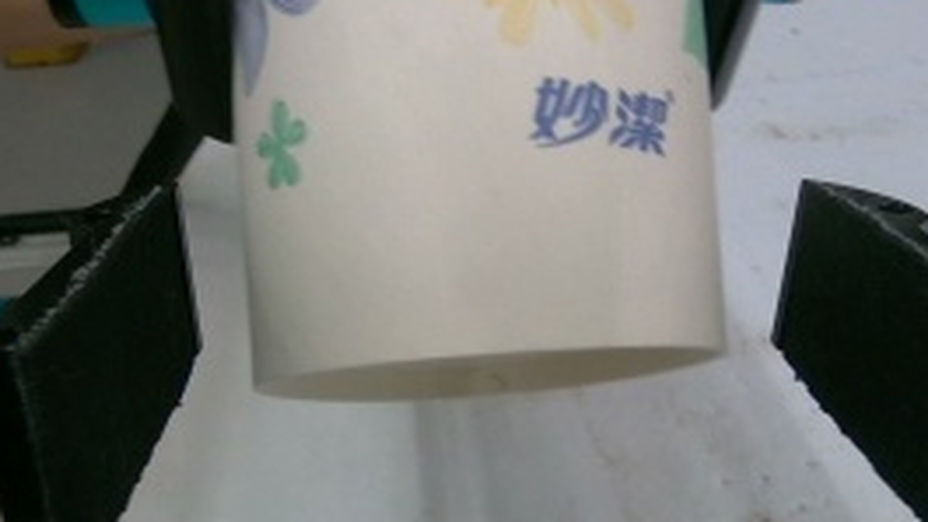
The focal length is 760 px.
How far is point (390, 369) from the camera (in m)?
0.09
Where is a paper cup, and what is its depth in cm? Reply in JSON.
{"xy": [474, 103], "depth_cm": 8.0}
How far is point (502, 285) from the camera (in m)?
0.08
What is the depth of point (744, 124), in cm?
37.0
